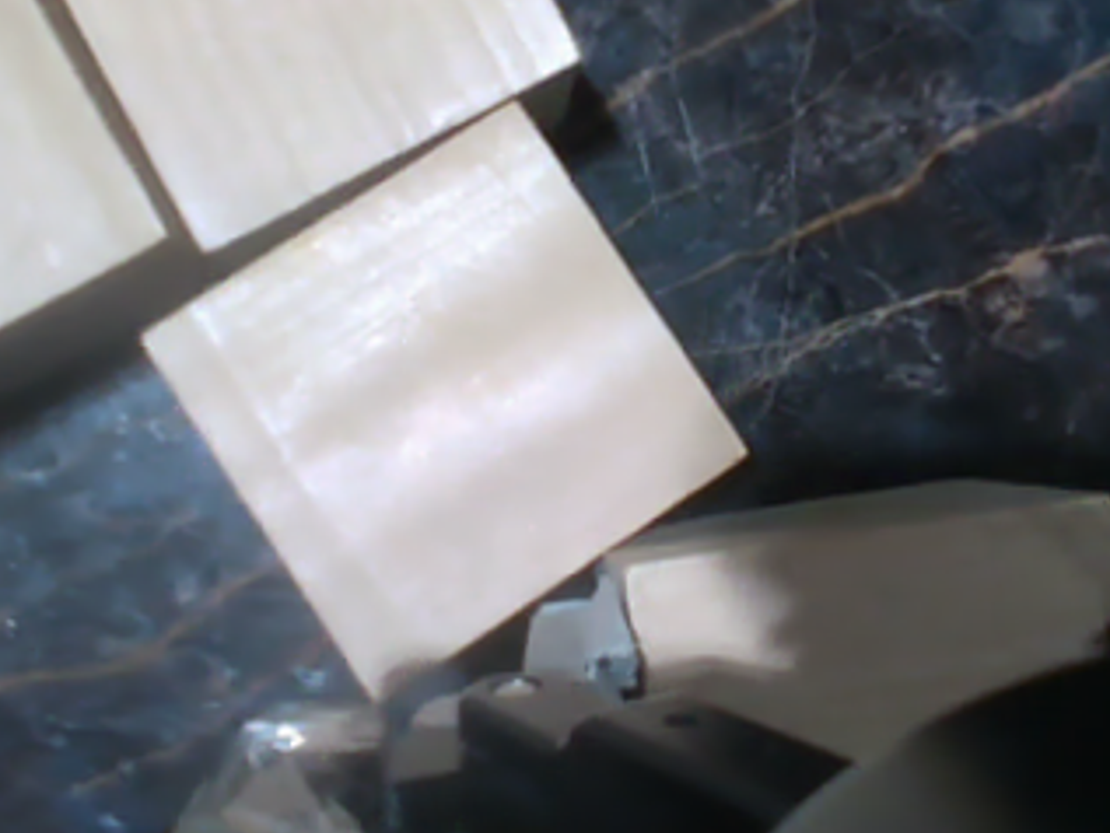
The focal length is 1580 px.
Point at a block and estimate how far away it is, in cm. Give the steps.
Location: (435, 379)
Endpoints: (259, 520), (628, 278)
Size in pixels = sqrt((628 - 259)^2 + (520 - 278)^2) = 441 px
True size: about 5.9 cm
Distance from the camera = focal length * true size / size in pixels = 1580 * 5.9 / 441 = 21.1 cm
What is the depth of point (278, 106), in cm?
21.4
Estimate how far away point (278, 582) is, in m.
0.27
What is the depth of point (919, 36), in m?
0.28
